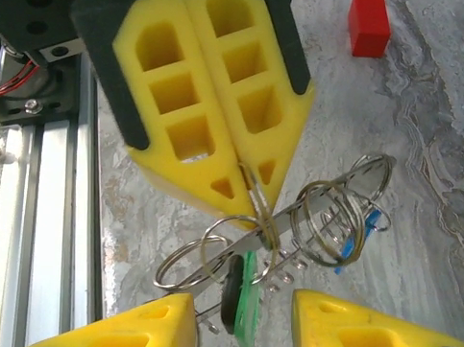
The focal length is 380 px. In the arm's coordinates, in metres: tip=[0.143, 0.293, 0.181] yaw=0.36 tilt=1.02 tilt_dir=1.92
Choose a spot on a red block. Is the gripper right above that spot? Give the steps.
Red block: pixel (368, 19)
Going straight down, the gripper lands at: (244, 315)
Offset right in the image ≈ 0.125 m
Offset up in the image ≈ 0.285 m
Image right, in the arm's axes = (cos(yaw), sin(yaw)) = (cos(0.36), sin(0.36)) = (0.936, 0.352)
Image up, in the arm's axes = (-sin(yaw), cos(yaw)) = (-0.352, 0.936)
Move = offset right × image right + offset up × image up = 0.125 × (0.936, 0.352) + 0.285 × (-0.352, 0.936) = (0.017, 0.311) m
Goal = tip + move = (0.143, 0.293) + (0.017, 0.311) = (0.160, 0.604) m
Distance to move = √(0.017² + 0.311²) = 0.311 m
Lined up (within 0.02 m)? 0.311 ≥ 0.02, so no
